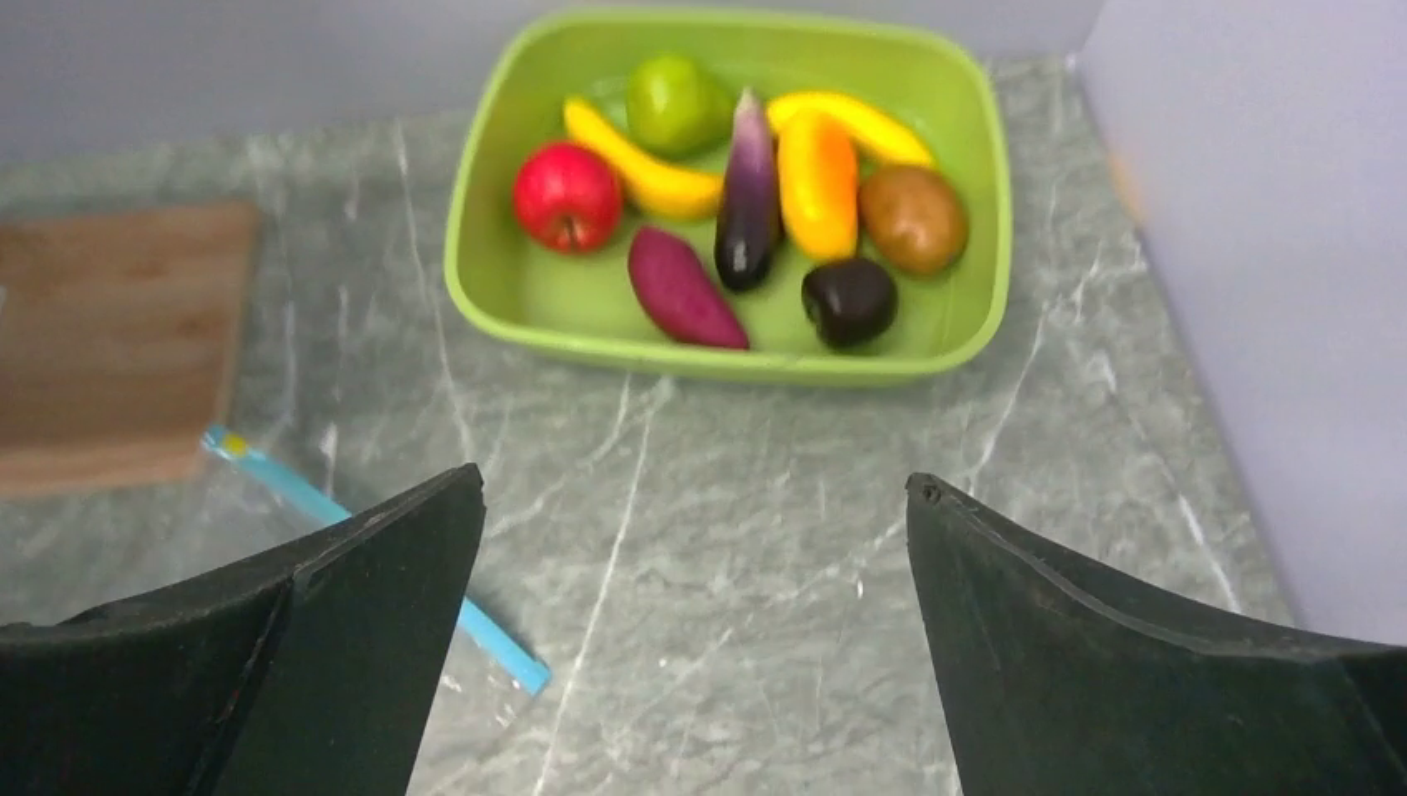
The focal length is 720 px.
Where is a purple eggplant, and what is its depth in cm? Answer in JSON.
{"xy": [749, 208], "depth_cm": 50.2}
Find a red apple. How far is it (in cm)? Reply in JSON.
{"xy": [569, 198], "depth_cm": 48.4}
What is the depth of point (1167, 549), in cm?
45.5
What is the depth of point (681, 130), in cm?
52.9
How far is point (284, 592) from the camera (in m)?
0.084
